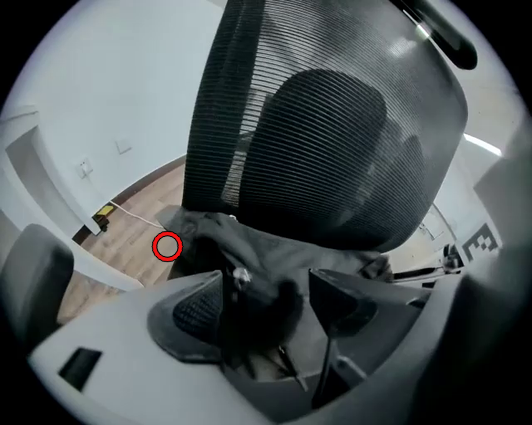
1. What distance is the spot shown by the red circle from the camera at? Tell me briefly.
I'd say 734 millimetres.
